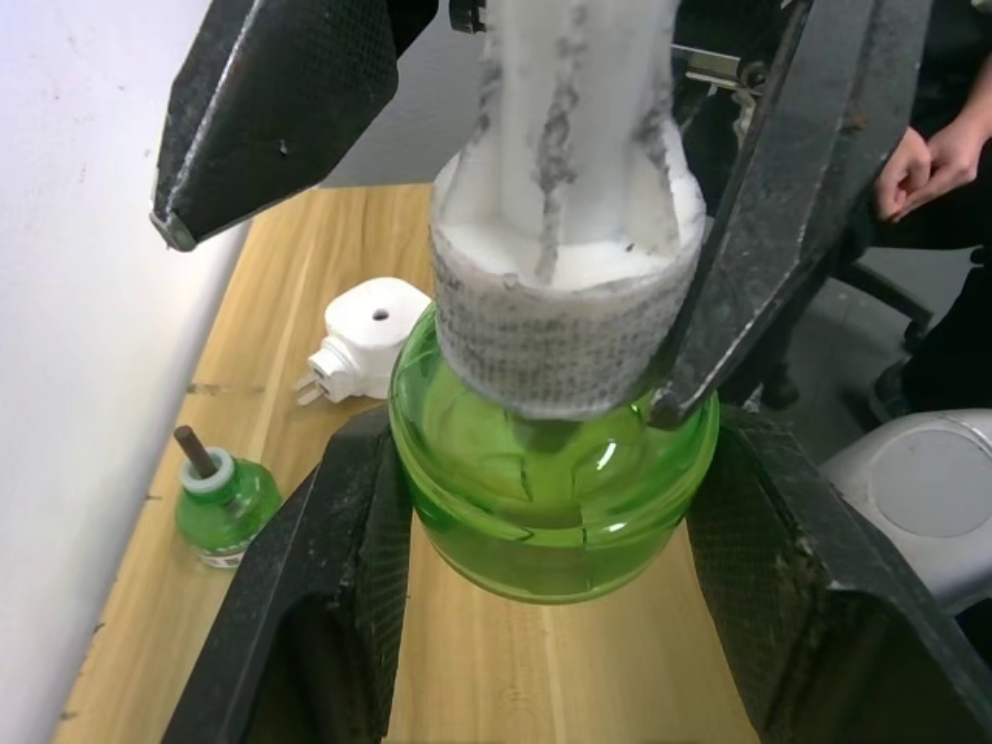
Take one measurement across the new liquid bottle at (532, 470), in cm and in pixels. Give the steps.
True size ~ 3.7 cm
Opposite edges: (391, 426), (684, 518)
Size in the image = sqrt((684 - 391)**2 + (518 - 426)**2) = 307 px
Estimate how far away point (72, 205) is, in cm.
27.4
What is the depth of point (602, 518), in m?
0.068
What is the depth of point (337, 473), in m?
0.071
